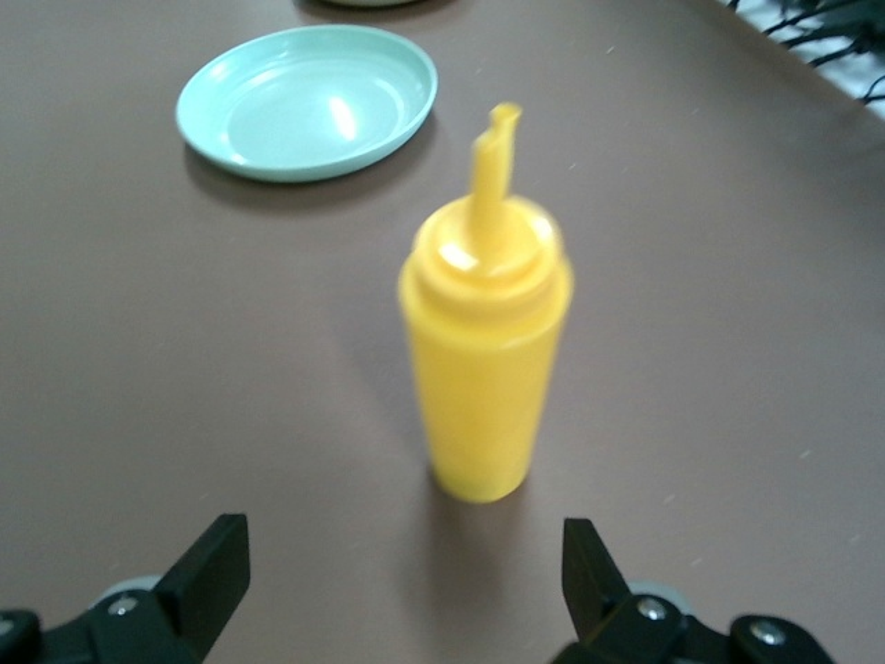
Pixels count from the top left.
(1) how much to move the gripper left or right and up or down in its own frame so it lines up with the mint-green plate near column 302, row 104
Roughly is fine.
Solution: Shift 10 cm to the left and 21 cm up.
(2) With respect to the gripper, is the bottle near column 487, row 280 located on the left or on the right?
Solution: Pretty sure it's right.
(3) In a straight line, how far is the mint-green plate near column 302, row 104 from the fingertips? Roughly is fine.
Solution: Something like 38 cm.
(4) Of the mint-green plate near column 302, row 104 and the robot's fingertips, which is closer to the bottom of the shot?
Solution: The robot's fingertips are nearer the bottom of the shot than the mint-green plate near column 302, row 104.
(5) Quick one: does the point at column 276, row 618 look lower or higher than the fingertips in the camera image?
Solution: In the camera image, the point at column 276, row 618 appears lower than the fingertips.
